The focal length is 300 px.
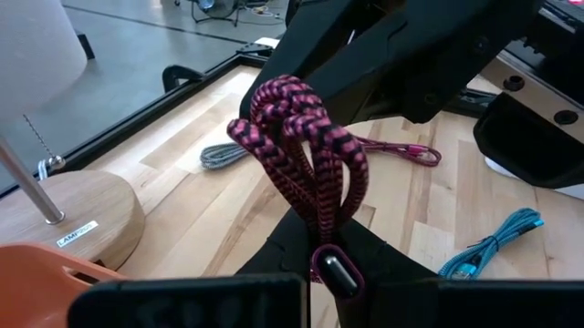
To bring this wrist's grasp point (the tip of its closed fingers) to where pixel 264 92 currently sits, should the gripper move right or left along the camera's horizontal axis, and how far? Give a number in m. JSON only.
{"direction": "left", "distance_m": 0.017}

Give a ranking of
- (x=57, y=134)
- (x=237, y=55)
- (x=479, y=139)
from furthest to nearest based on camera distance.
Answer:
(x=57, y=134), (x=237, y=55), (x=479, y=139)

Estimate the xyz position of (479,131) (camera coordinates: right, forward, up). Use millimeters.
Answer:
(81, 128, 15)

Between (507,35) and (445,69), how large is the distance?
2.0 centimetres

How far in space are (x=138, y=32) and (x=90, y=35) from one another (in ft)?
1.606

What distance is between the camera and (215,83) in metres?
0.567

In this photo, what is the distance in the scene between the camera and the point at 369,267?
6.3cm

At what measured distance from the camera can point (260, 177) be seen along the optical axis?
0.379 m

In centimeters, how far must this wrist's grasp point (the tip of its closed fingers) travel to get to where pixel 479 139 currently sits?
7.9

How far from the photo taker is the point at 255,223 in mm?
324

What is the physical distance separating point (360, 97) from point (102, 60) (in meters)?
3.484

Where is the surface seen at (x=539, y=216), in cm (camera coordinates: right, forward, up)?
(26.6, 31.7, -5.4)

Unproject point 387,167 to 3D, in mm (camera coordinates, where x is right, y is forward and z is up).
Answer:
(126, 402, 0)

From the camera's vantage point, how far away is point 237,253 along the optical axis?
0.967 ft

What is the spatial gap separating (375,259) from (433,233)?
29.3 centimetres

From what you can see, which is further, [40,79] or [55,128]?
[55,128]

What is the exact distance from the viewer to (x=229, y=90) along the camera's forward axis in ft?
1.795

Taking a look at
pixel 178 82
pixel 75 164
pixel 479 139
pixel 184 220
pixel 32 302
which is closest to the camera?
pixel 479 139

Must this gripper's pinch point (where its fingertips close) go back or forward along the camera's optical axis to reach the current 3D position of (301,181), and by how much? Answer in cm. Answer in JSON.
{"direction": "back", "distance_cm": 3.7}

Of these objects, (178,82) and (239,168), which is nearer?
(239,168)

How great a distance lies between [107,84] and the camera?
2.492m

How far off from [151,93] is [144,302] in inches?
106.41

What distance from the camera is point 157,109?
471 mm

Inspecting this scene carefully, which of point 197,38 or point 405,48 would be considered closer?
point 405,48

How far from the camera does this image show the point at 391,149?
0.419 metres

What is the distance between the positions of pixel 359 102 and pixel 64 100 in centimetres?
289.2

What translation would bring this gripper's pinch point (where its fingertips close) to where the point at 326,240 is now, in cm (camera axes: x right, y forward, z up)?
(-0.1, -2.5, -0.2)
